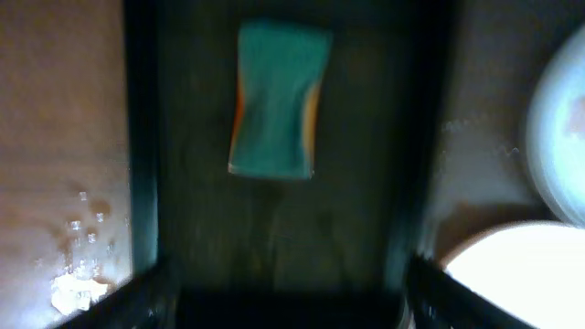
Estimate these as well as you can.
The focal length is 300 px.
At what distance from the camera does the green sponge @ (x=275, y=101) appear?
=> 20.9 cm
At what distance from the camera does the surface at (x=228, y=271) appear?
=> 25.1 cm
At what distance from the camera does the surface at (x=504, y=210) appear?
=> 25.6 cm
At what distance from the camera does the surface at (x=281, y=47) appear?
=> 20.6 cm
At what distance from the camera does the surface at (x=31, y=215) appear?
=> 23.3 cm
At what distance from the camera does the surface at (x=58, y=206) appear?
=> 23.3 cm
